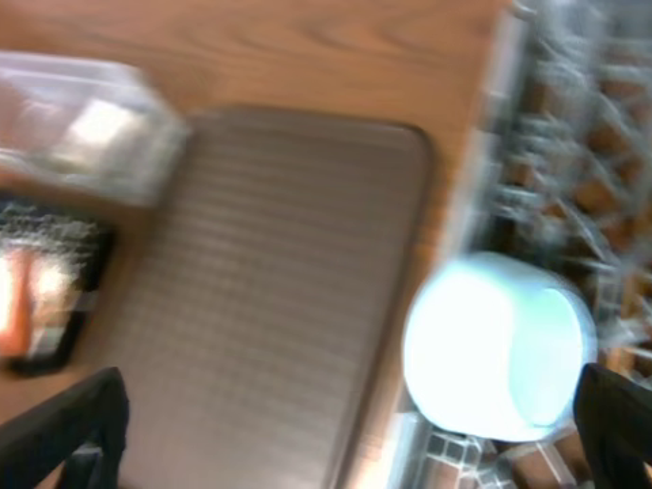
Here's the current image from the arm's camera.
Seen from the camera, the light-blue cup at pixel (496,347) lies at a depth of 22.6 centimetres.
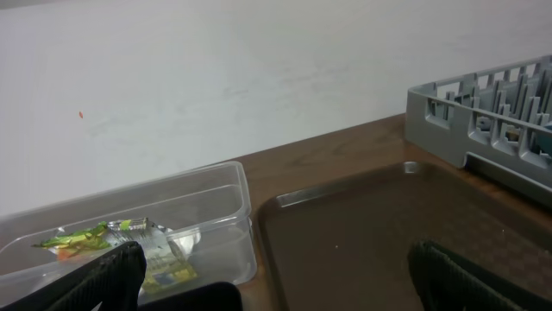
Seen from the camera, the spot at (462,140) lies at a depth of 42.8 centimetres.
